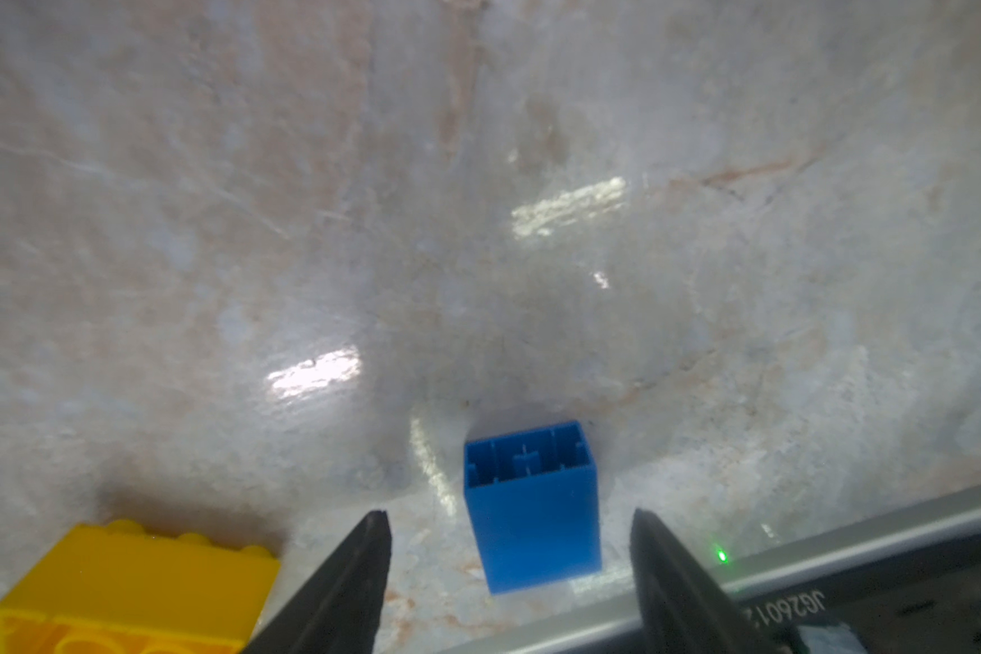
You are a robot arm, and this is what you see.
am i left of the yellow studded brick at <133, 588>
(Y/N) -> N
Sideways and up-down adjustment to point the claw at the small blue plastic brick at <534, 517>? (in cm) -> 0.7 cm right and 0.6 cm up
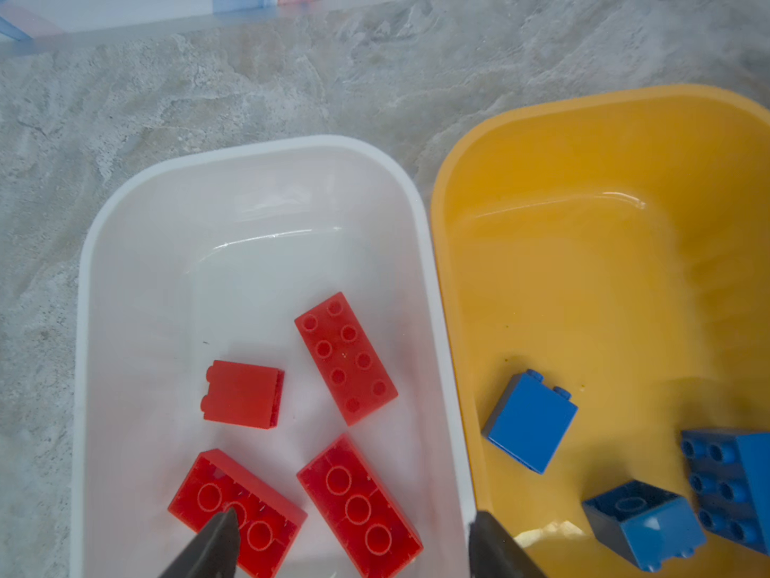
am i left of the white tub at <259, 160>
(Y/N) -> N
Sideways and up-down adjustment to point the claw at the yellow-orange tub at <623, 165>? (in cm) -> 15.4 cm right and 7.4 cm up
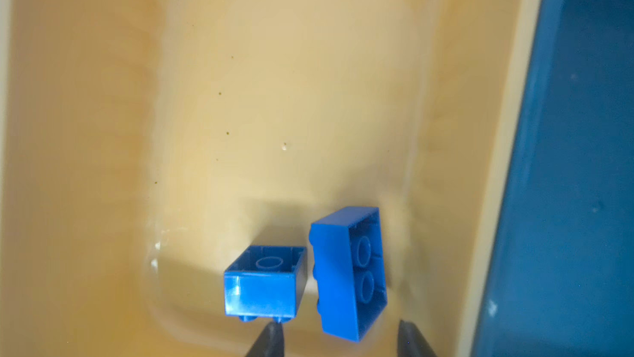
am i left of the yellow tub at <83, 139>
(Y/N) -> N
